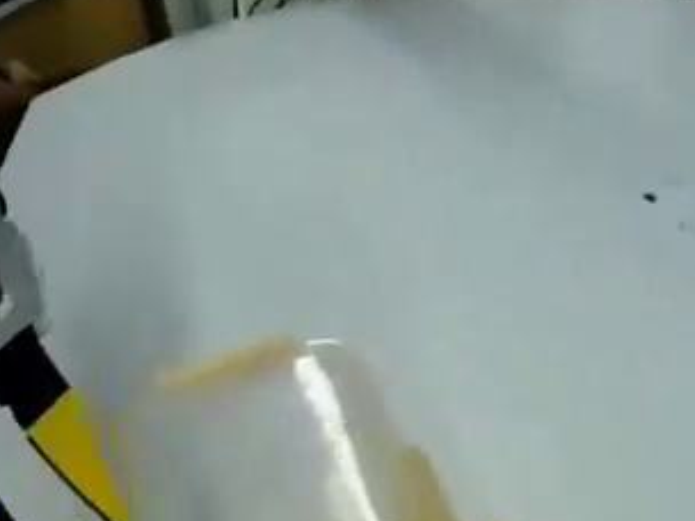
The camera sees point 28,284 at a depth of 4.7 inches.
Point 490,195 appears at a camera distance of 13.2 inches.
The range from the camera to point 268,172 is 14.7 inches.
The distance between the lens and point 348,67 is 18.8 inches.
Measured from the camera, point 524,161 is 14.1 inches away.
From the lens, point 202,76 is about 20.0 inches away.
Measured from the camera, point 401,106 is 16.5 inches away.
